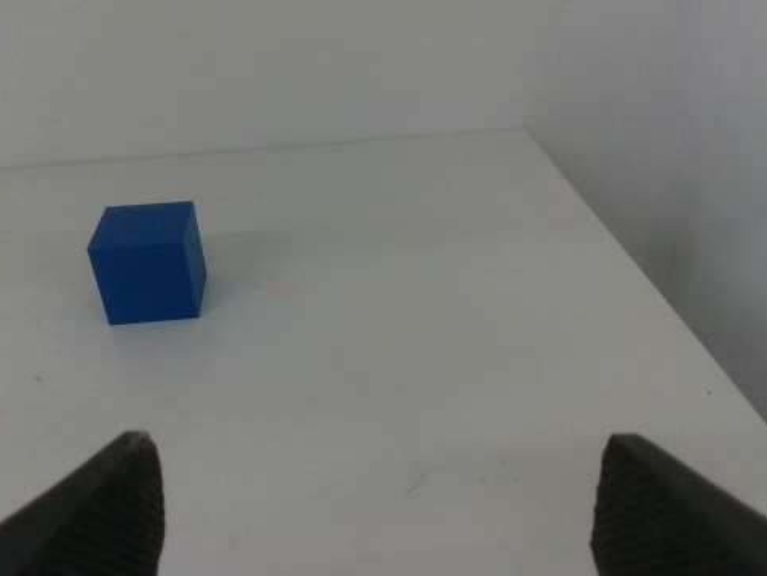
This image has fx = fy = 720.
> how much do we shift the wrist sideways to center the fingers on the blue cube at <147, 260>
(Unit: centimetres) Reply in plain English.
That's 11.2 cm to the left.
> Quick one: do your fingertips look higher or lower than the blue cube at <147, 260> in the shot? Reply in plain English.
In the shot, the fingertips appear lower than the blue cube at <147, 260>.
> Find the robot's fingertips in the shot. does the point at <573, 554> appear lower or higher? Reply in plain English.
The point at <573, 554> is lower in the shot.
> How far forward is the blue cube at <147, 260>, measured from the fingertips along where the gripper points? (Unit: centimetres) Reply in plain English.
I'd say 27.0 cm.
